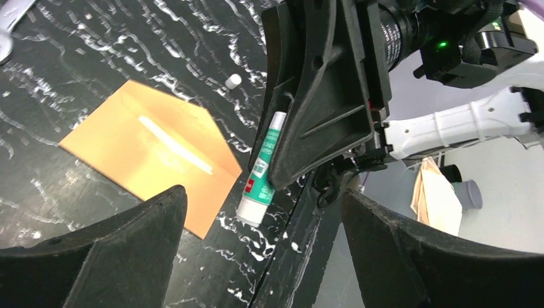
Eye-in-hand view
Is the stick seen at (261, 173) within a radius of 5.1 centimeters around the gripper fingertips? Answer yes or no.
Yes.
